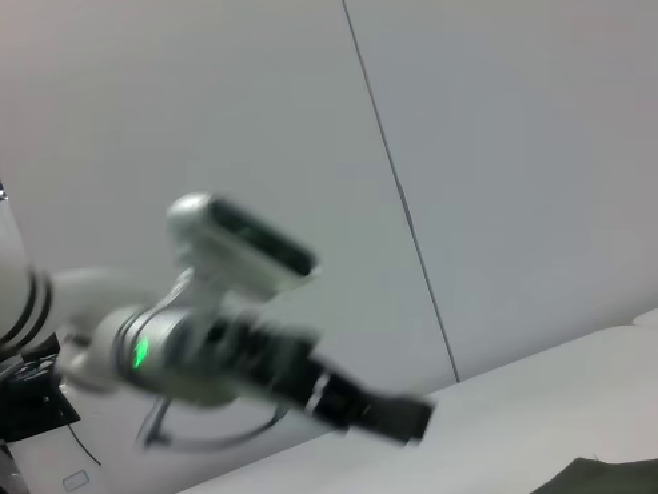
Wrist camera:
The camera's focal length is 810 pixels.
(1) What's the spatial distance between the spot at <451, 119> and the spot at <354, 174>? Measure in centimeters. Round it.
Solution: ~13 cm
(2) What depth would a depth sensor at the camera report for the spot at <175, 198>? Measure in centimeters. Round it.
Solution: ~86 cm
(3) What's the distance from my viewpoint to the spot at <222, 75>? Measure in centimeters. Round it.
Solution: ~87 cm
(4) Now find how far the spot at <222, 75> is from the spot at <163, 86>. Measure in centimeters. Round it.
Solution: ~6 cm
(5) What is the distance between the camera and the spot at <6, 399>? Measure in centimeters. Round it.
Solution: ~160 cm
